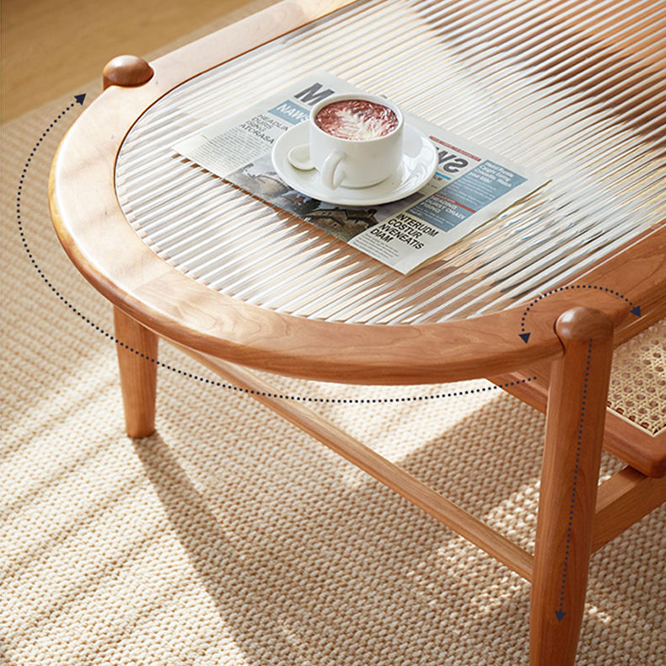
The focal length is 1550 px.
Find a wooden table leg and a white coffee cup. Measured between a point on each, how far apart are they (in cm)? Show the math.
Wooden table leg: at (136, 373), depth ≈ 173.0 cm
White coffee cup: at (352, 151), depth ≈ 142.1 cm
Offset in the image plane ≈ 31.7 cm
Depth offset = 173.0 − 142.1 = 30.9 cm
Total distance = √(offset in the image plane² + depth offset²) = √(31.7² + 30.9²) = 44.3 cm
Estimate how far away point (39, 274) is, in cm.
205.7
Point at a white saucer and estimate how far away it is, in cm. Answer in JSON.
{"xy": [360, 196], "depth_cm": 144.4}
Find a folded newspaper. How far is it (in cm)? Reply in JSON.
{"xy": [366, 226], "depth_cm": 142.1}
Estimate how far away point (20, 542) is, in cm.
168.1
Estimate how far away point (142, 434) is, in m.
1.803
